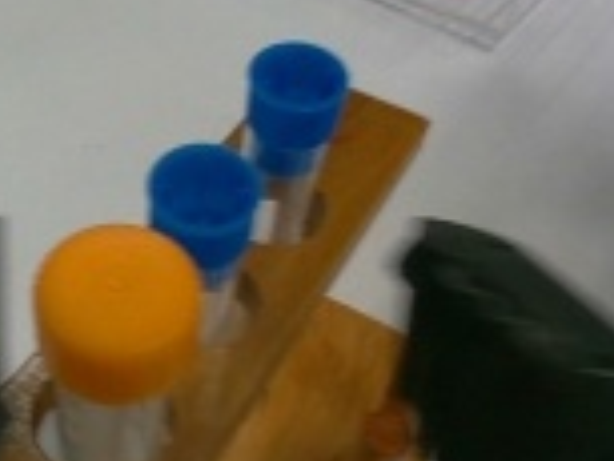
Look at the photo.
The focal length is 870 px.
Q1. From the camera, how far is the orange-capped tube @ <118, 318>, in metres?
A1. 0.100 m

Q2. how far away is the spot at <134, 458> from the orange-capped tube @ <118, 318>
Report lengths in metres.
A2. 0.033 m

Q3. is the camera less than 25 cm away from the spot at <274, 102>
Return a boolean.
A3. True

